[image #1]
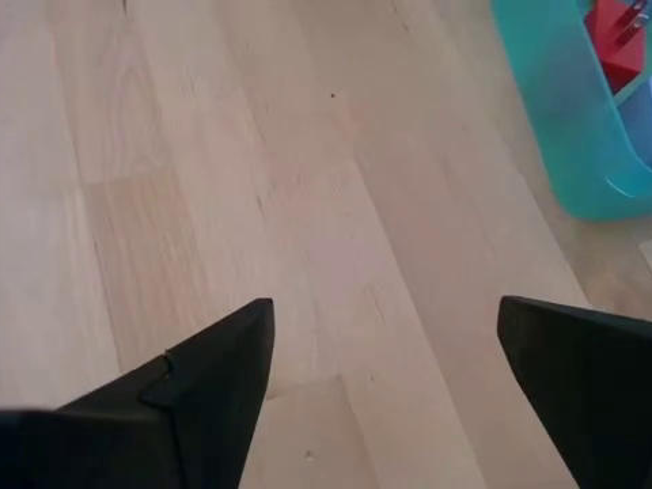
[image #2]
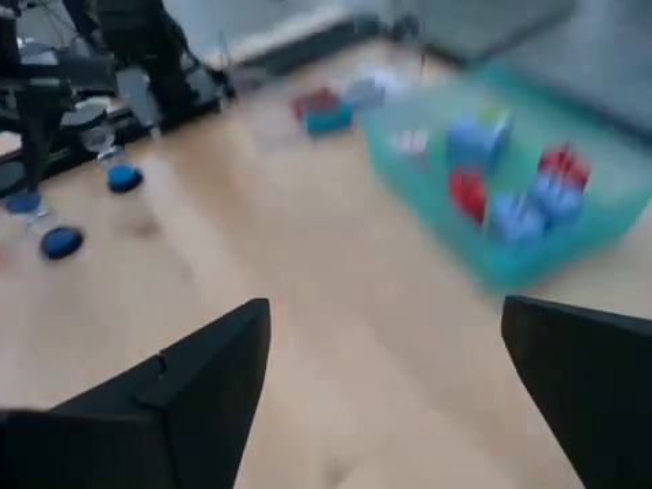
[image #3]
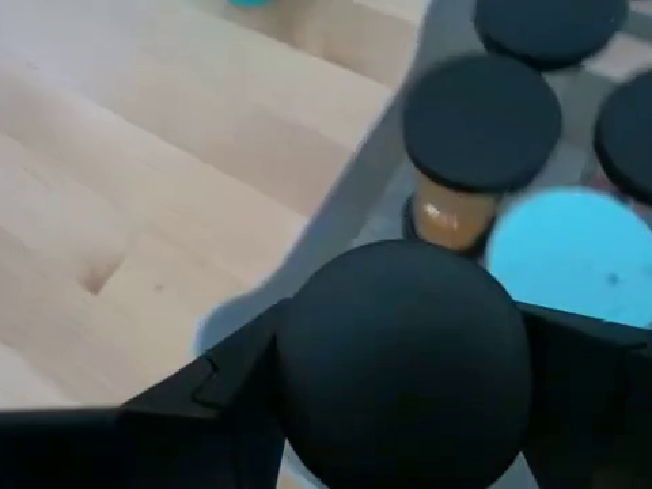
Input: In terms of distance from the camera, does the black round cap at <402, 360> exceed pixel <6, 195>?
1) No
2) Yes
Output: 1)
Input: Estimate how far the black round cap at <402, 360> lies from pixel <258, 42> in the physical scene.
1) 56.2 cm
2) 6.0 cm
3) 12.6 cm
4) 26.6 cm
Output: 4)
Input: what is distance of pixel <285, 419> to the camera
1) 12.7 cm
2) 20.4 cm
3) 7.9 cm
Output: 3)
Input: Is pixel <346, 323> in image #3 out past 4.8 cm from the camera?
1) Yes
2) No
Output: 1)
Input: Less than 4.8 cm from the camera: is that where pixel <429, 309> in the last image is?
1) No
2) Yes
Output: 1)
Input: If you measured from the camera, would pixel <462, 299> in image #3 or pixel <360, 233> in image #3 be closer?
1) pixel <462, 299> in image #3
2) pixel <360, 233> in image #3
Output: 1)
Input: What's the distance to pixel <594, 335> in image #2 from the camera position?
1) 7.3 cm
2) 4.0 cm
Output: 1)
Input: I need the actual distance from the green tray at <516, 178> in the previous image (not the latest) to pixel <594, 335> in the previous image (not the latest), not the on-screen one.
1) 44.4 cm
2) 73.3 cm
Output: 1)
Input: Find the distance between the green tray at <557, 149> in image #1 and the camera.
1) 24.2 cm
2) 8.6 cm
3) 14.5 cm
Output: 1)
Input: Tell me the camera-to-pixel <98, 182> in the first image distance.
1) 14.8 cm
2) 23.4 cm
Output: 2)
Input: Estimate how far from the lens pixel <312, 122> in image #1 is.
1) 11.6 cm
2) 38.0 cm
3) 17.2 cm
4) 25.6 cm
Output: 4)
